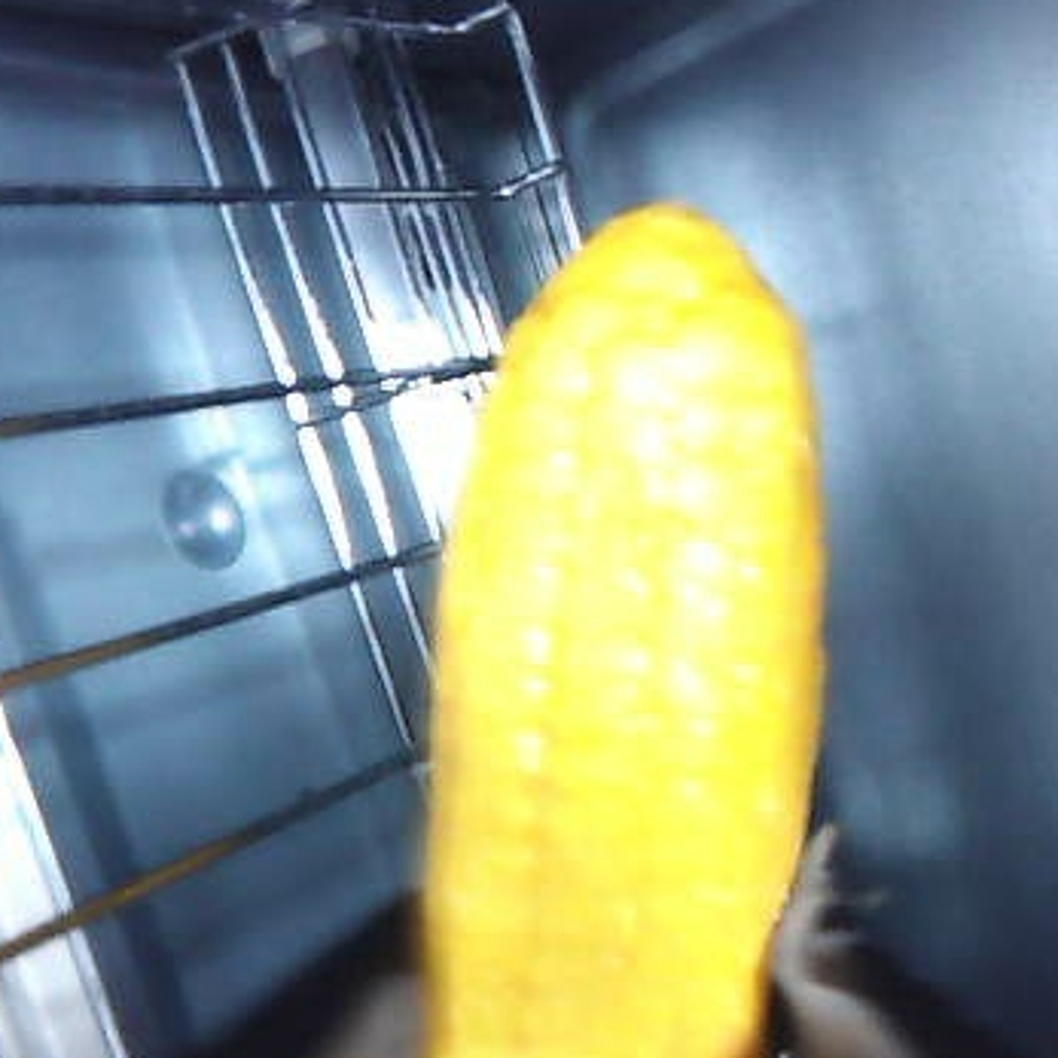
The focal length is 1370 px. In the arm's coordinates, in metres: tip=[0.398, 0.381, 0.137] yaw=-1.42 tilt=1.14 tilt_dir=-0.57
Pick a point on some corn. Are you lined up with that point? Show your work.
Corn: at (620, 849)
Where the gripper would land if it went straight down: (611, 925)
Offset right in the picture ≈ -0.023 m
Offset up in the picture ≈ 0.000 m
Picture right, in the arm's axes = (cos(yaw), sin(yaw)) = (cos(-1.42), sin(-1.42)) = (0.150, -0.989)
Picture up, in the arm's axes = (-sin(yaw), cos(yaw)) = (0.989, 0.150)
Move = offset right × picture right + offset up × picture up = -0.023 × (0.150, -0.989) + 0.000 × (0.989, 0.150) = (-0.003, 0.023) m
New position = tip + move = (0.398, 0.381) + (-0.003, 0.023) = (0.395, 0.404) m
Distance to move = √((-0.003)² + 0.023²) = 0.023 m
Lined up (within 0.02 m)? 0.023 ≥ 0.02, so no
